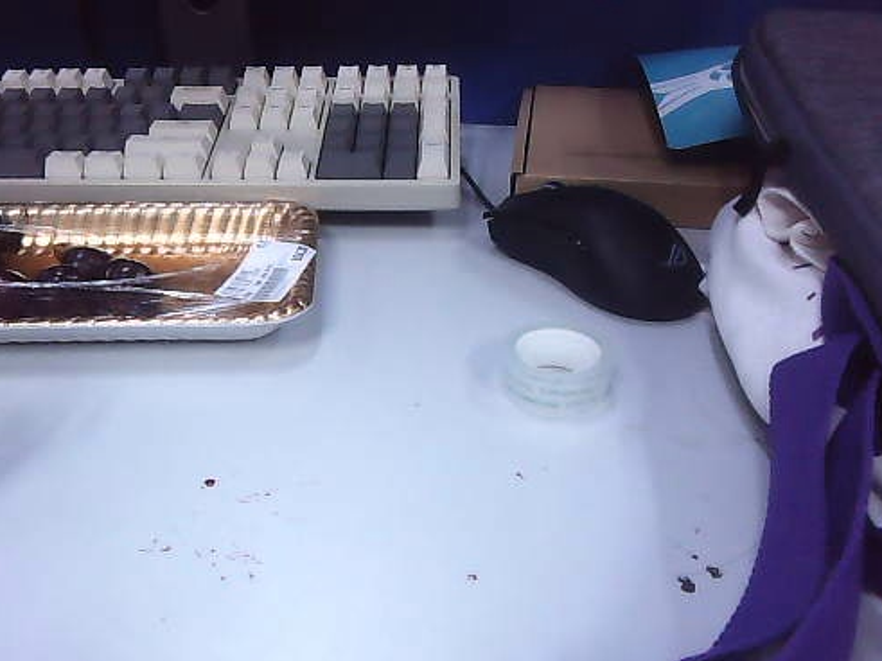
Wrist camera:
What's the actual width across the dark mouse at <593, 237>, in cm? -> ~6 cm
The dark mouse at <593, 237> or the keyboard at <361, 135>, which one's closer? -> The dark mouse
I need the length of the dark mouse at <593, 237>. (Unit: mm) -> ~116 mm
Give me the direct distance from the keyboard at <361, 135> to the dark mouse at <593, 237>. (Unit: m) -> ~0.17 m
